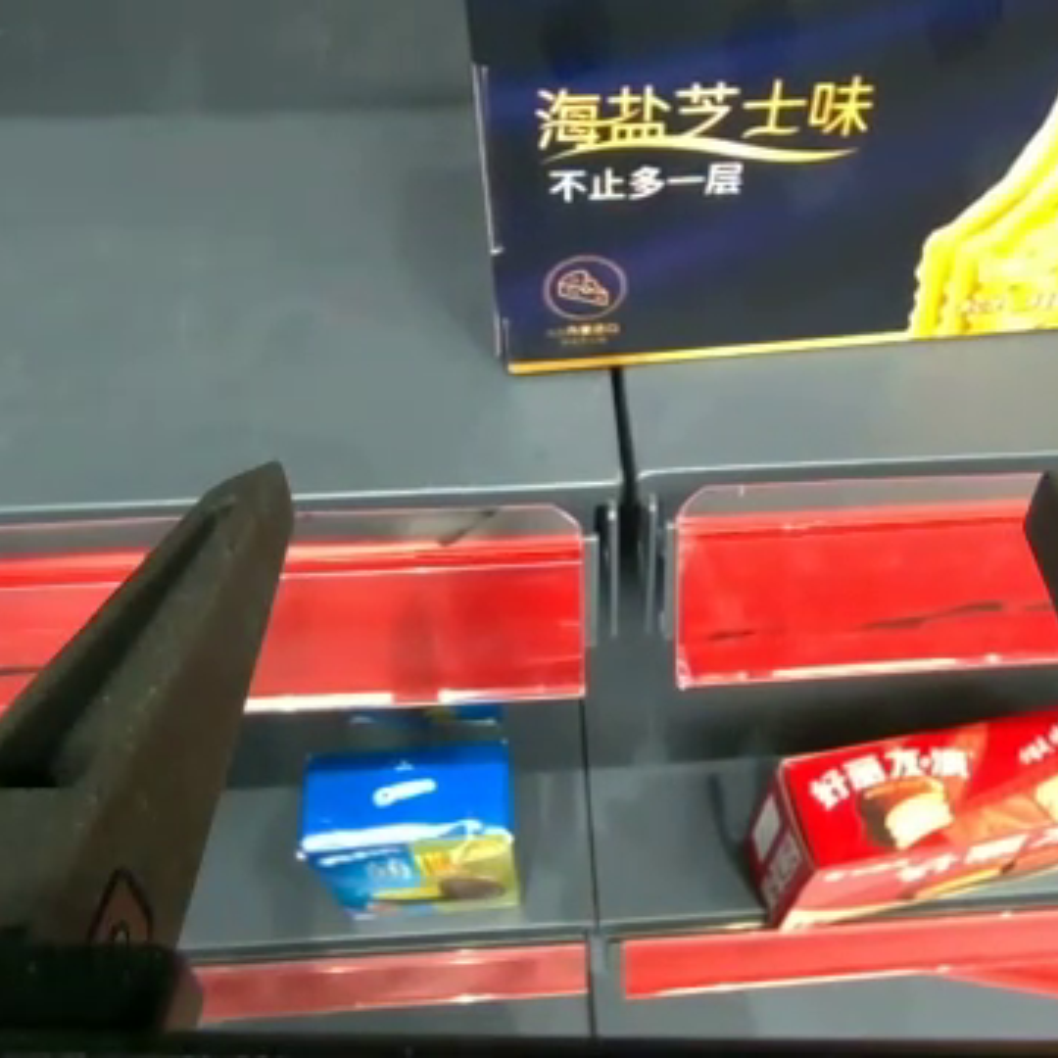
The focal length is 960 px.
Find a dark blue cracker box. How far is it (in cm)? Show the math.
Location: (409, 847)
Endpoints: (302, 839), (510, 823)
Span in the image = √((510 − 302)² + (839 − 823)²) = 209 px
True span ≈ 9.4 cm
Depth = focal length × true span ÷ span in the image = 960 × 9.4 ÷ 209 = 43.2 cm
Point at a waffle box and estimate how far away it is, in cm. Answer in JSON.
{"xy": [794, 174], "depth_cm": 17.6}
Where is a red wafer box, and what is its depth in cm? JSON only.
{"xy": [900, 821], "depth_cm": 43.9}
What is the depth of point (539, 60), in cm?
15.4
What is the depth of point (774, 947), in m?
0.498
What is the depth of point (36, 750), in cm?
7.9
